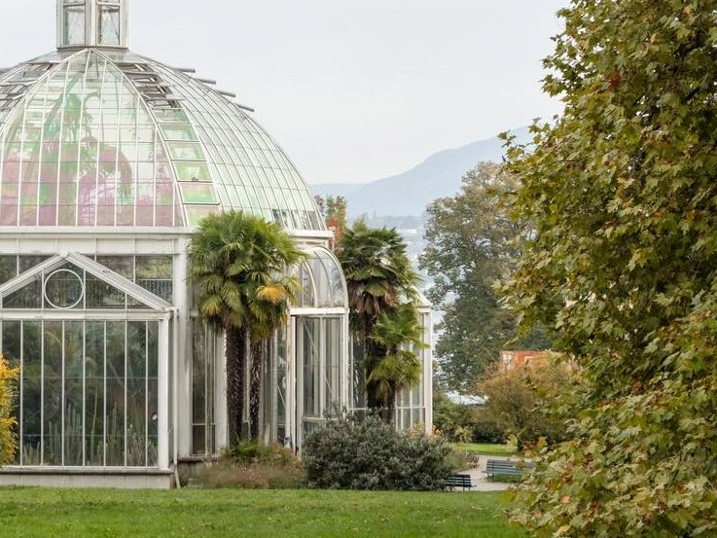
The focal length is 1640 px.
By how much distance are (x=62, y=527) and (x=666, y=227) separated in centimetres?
822

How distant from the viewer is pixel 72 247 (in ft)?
104

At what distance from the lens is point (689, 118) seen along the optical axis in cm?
1149

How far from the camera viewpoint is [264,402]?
107ft

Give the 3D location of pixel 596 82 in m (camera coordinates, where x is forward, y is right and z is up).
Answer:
(12.10, 1.72, 1.36)

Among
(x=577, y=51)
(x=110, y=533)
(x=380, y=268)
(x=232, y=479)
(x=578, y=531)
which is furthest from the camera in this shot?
(x=380, y=268)

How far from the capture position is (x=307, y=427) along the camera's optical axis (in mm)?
32253

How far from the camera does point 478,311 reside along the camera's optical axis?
198 ft

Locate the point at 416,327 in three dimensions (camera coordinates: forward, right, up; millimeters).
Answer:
(34664, 1199, -1218)

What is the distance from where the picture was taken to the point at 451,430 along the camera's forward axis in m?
47.9

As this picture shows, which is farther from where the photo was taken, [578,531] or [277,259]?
[277,259]

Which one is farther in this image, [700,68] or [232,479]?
[232,479]

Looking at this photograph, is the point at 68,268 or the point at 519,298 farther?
the point at 68,268

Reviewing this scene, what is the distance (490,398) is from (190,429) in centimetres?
1532

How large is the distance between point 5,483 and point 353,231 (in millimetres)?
9557

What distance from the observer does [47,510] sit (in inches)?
807

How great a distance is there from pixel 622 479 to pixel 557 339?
366 centimetres

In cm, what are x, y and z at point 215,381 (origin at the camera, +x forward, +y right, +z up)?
(3181, -279, -220)

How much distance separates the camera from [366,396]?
34.7 m

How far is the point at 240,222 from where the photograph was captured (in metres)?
31.1

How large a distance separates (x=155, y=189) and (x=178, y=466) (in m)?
5.54

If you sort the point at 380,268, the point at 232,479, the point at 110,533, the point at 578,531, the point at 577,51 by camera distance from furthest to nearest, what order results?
the point at 380,268
the point at 232,479
the point at 110,533
the point at 577,51
the point at 578,531

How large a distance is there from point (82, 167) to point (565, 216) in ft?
66.6
